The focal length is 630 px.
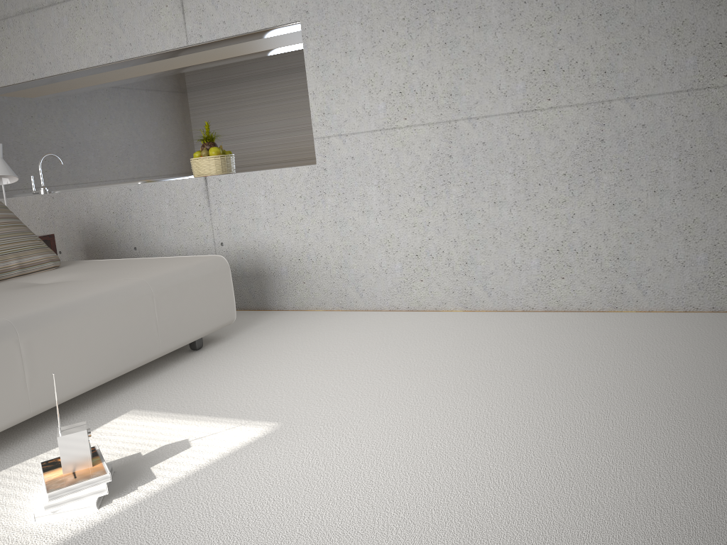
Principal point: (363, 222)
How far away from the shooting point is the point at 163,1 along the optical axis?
4.58 m

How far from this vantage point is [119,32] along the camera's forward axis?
15.7 ft

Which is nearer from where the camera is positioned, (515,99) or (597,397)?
(597,397)

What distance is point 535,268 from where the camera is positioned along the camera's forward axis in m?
3.74

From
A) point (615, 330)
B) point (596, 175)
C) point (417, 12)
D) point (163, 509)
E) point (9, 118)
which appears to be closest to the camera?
point (163, 509)

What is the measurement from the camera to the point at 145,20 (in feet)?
15.3

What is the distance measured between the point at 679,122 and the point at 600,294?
1031 mm

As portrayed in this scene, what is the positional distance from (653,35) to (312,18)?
6.76ft

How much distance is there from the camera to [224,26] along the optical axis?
4.40m

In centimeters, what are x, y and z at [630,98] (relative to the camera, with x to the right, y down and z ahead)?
(145, -67, 340)

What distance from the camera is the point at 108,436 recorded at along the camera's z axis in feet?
8.47

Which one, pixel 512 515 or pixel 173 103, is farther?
pixel 173 103

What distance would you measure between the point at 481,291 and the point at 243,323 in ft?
5.26

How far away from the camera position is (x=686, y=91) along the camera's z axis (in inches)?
129

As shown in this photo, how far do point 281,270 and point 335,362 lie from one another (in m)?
1.40

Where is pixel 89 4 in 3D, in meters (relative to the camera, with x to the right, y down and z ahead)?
(-2.12, -1.69, 4.87)

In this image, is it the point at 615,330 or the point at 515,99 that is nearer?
the point at 615,330

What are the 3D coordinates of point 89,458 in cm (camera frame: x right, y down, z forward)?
(-91, 79, 208)

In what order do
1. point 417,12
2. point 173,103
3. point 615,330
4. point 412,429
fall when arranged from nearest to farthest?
point 412,429 → point 615,330 → point 417,12 → point 173,103

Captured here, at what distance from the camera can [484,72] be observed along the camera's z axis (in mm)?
3700

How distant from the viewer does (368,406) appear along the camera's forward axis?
2.60 m

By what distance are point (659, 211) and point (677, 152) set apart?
331mm

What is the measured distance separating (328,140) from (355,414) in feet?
6.97
